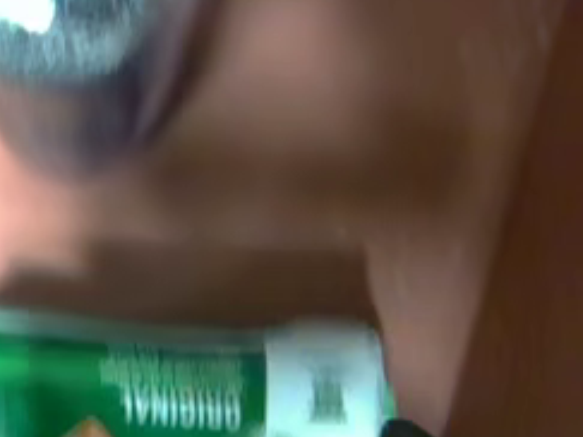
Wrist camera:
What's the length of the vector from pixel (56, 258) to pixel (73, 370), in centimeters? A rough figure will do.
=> 4cm
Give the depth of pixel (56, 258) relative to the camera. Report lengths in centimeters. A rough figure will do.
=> 18cm
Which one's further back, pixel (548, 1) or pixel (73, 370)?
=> pixel (548, 1)
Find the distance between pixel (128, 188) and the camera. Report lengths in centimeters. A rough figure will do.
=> 18cm
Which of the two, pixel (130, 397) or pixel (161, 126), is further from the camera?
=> pixel (161, 126)
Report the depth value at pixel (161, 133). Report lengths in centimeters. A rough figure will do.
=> 18cm
